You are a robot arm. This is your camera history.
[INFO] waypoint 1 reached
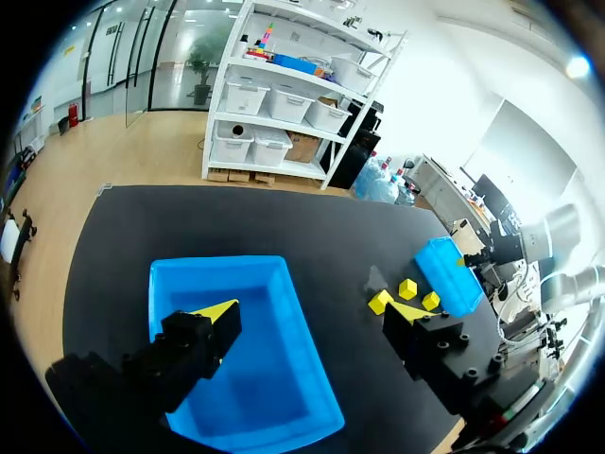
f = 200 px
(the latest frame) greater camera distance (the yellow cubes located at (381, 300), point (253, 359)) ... yellow cubes located at (381, 300)
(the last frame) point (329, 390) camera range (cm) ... 16
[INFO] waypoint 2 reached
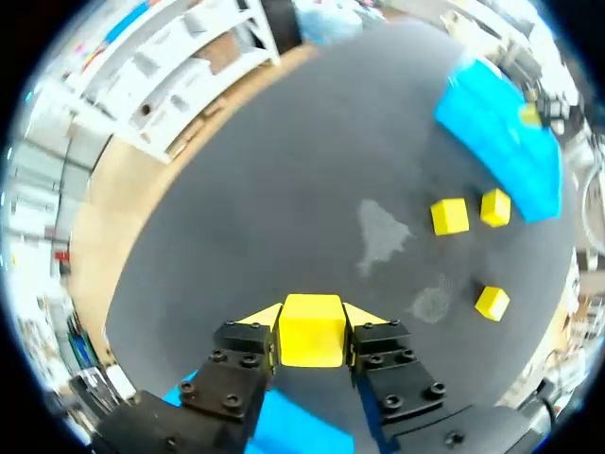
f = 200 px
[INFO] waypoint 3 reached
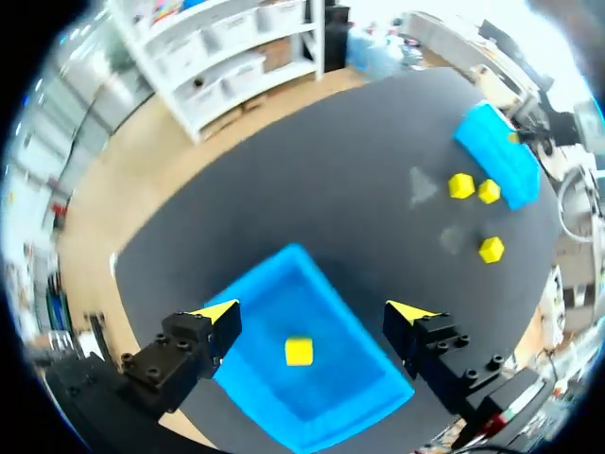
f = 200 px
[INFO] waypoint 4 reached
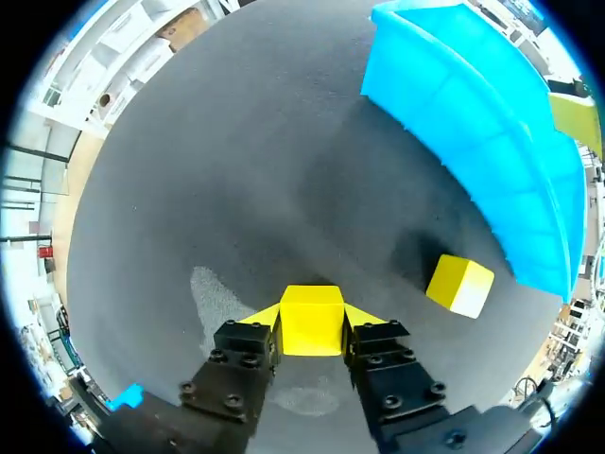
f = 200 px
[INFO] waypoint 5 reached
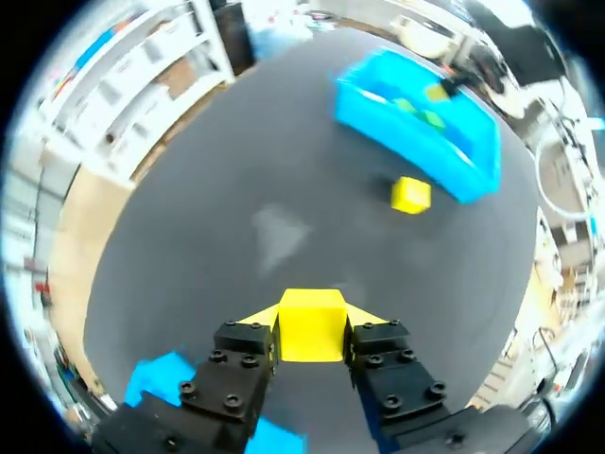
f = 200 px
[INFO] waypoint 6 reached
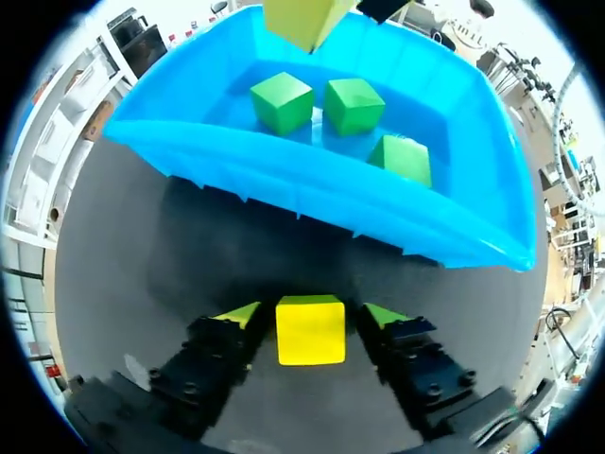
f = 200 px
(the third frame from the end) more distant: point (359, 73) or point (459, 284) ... point (359, 73)
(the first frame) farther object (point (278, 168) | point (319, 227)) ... point (278, 168)
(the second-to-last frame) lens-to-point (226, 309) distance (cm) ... 20
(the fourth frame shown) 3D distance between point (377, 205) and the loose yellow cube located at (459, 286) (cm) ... 7
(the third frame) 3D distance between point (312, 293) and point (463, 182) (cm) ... 30
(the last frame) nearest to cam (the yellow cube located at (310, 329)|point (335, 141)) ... yellow cube located at (310, 329)
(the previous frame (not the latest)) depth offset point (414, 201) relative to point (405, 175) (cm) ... -4
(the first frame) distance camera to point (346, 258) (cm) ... 40
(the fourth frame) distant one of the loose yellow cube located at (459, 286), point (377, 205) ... point (377, 205)
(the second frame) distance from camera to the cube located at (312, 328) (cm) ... 9
